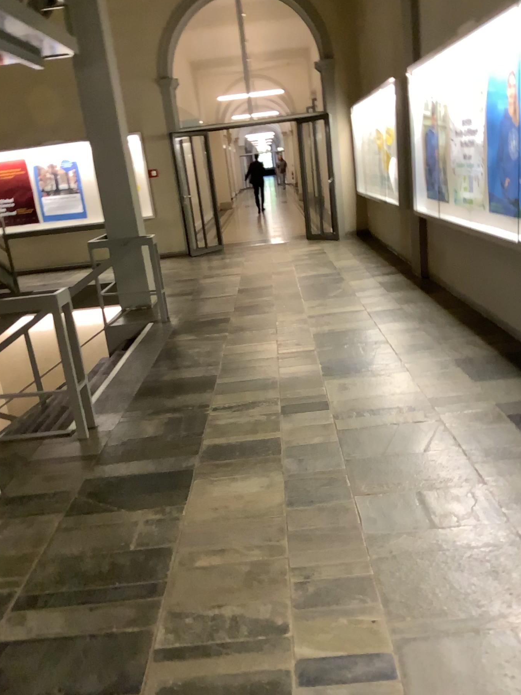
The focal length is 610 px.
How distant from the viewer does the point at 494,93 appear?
418 centimetres

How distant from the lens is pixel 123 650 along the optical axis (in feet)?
6.49

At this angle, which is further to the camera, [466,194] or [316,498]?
[466,194]

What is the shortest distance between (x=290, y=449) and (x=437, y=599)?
1299 mm

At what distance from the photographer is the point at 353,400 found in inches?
147

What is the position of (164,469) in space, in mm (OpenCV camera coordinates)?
(-502, 639, 3182)

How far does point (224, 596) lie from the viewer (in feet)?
7.13

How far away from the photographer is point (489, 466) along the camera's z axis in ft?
9.14

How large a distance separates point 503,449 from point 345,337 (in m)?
2.18

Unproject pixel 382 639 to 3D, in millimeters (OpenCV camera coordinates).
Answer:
(380, 908, 1889)

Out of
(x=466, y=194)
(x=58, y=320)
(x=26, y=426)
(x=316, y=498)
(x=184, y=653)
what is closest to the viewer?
(x=184, y=653)

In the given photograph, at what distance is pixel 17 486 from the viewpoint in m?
3.18

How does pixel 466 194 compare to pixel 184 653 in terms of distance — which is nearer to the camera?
pixel 184 653

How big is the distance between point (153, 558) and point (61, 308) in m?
1.67

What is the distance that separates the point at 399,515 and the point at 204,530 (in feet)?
2.70

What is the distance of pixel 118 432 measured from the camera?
373cm

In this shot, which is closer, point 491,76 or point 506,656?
point 506,656

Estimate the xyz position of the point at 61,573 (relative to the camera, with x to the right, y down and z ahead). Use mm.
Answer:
(-794, 898, 2428)

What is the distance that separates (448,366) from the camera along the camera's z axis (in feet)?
13.5

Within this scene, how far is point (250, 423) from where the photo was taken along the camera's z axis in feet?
11.8

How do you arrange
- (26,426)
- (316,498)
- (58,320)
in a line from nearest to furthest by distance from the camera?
(316,498) < (58,320) < (26,426)

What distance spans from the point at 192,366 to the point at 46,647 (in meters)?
2.86

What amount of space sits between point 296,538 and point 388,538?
36 centimetres
